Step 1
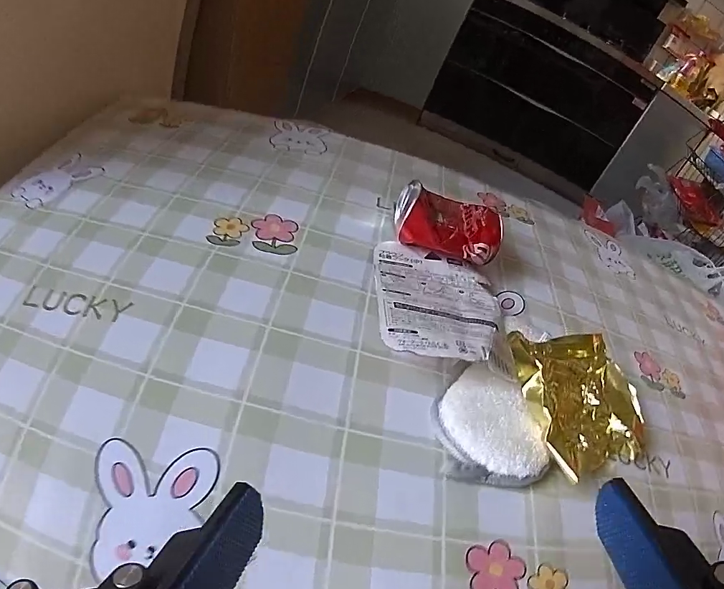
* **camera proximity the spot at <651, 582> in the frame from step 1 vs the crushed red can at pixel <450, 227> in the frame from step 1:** the spot at <651, 582> in the frame from step 1
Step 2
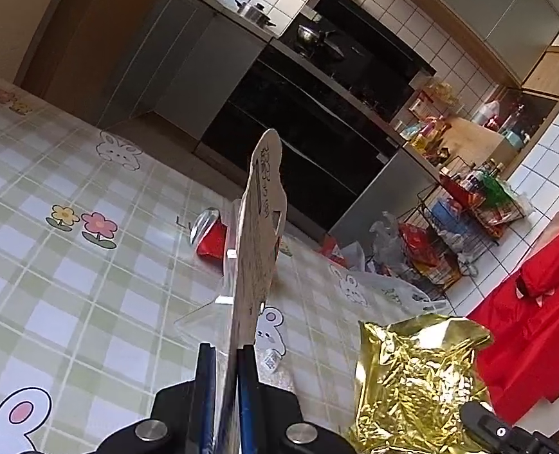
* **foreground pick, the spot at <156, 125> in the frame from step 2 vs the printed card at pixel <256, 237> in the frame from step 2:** the printed card at pixel <256, 237> in the frame from step 2
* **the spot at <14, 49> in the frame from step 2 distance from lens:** 21.6 inches
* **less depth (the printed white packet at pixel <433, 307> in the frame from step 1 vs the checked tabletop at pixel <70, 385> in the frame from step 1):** the checked tabletop
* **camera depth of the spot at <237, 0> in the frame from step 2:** 91.5 inches
